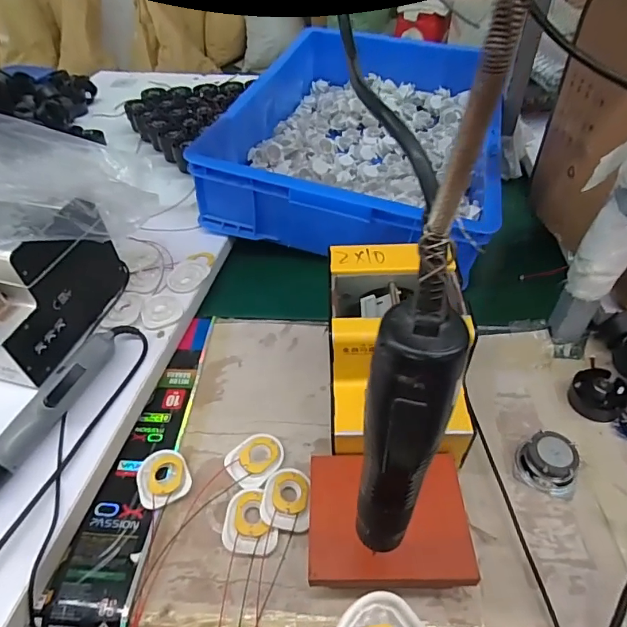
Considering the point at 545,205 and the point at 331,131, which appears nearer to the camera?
the point at 545,205

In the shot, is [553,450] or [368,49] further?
[368,49]

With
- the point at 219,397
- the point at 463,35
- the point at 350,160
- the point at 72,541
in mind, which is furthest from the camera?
the point at 463,35

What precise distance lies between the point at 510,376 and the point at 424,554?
238 millimetres

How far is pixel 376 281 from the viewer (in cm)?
45.9

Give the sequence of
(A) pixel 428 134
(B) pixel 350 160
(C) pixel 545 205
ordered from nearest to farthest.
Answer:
1. (C) pixel 545 205
2. (B) pixel 350 160
3. (A) pixel 428 134

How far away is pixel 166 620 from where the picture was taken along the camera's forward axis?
1.235ft

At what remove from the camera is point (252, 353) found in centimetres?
56.5

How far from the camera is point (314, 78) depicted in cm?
100.9

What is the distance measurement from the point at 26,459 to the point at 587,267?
0.586 meters

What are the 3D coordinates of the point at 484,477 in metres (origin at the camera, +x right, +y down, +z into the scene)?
(0.166, 0.159, 0.446)

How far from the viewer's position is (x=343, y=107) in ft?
2.958

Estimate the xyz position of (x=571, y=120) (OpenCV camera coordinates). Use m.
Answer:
(0.322, -0.241, 0.576)

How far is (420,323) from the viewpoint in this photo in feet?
0.594

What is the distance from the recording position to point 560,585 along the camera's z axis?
37.8 cm

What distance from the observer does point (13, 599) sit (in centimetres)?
36.7

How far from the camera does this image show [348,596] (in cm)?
38.5

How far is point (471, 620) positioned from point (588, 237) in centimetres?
36.6

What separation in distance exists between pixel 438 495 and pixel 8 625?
359 millimetres

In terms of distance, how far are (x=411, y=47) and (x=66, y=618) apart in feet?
3.580

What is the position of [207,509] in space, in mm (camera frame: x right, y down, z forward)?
(-100, 184, 432)

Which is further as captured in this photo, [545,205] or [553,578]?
[545,205]

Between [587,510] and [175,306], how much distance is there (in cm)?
49.4
